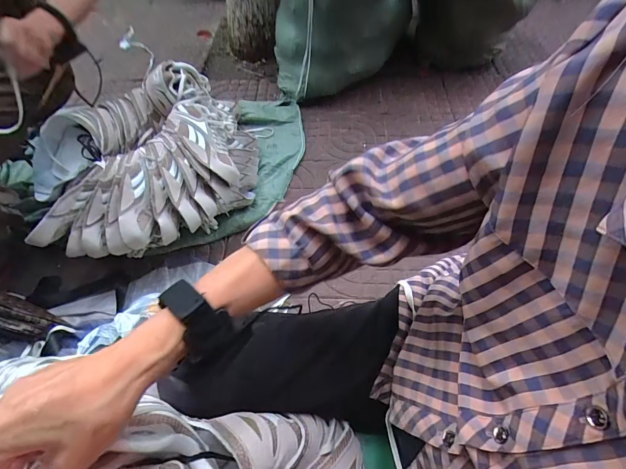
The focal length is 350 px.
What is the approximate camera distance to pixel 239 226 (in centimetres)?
96.3

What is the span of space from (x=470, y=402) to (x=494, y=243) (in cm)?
13.6

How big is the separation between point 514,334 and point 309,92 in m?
1.181

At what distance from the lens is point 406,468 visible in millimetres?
338

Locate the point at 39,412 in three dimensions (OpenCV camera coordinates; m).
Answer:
(-0.158, 0.102, 0.200)

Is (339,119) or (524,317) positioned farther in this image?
(339,119)

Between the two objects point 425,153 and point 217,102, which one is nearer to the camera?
point 425,153

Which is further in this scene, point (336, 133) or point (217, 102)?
point (336, 133)

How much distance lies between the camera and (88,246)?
0.757 meters

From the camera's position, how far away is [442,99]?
1.336 meters

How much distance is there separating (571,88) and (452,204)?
9.1 cm

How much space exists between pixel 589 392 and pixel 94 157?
91.0cm

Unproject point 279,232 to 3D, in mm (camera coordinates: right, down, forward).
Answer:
(-26, -2, 272)

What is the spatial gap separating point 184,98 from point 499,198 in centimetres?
81.7

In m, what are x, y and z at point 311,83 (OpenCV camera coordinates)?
(-0.004, -0.533, 1.226)

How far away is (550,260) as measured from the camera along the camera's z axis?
20.4 cm

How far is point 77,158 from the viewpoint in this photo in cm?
83.2

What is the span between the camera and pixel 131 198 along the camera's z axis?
2.446 ft

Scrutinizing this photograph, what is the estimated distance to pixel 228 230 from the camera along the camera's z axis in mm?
964

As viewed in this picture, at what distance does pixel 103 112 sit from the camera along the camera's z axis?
81.3cm

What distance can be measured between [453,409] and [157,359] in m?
0.243

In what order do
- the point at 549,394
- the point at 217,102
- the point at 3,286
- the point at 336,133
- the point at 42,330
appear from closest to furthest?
the point at 549,394 < the point at 42,330 < the point at 3,286 < the point at 217,102 < the point at 336,133

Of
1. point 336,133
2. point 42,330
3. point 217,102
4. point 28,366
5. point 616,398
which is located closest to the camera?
point 616,398
